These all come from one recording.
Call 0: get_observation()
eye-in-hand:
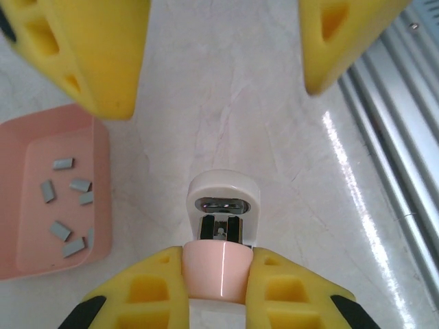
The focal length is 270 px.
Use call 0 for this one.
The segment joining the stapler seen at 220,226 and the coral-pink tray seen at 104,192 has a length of 9.4 in.
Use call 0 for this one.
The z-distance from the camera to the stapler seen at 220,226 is 3.5 in.
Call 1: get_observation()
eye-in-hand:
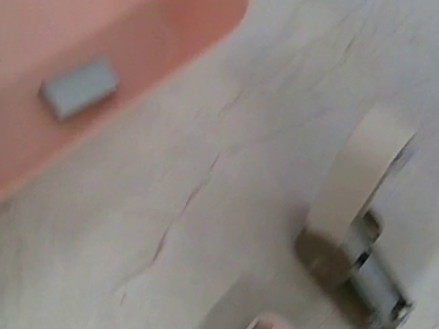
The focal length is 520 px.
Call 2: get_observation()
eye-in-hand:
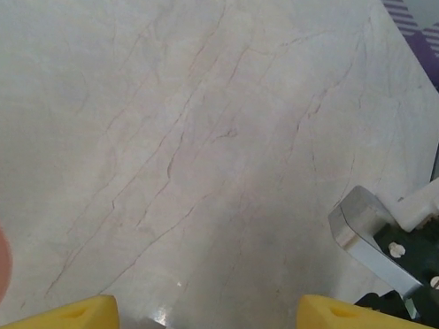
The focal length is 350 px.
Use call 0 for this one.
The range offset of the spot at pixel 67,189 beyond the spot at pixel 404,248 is 3.1 in.
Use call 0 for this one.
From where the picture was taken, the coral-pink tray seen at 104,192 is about 11.6 in away.
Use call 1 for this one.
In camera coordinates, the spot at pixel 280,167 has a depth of 8.7 in.
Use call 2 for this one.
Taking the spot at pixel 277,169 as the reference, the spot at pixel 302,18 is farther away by 1.9 in.
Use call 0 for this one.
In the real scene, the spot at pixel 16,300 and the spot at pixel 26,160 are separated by 6.6 in, point to point.
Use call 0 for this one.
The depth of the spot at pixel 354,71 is 12.2 in.
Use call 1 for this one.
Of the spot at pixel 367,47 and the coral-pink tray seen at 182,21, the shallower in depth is the coral-pink tray seen at 182,21.
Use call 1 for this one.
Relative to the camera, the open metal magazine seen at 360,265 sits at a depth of 8.1 in.
